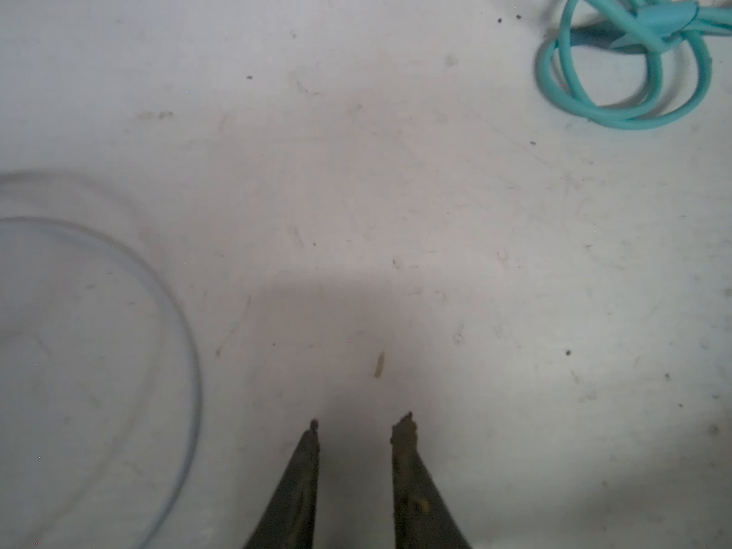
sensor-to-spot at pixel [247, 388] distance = 0.096 m
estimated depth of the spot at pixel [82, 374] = 0.089 m
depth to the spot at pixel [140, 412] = 0.091 m
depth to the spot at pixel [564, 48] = 0.115 m
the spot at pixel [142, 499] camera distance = 0.089 m
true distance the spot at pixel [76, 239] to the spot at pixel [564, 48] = 0.178 m
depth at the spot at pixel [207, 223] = 0.098 m
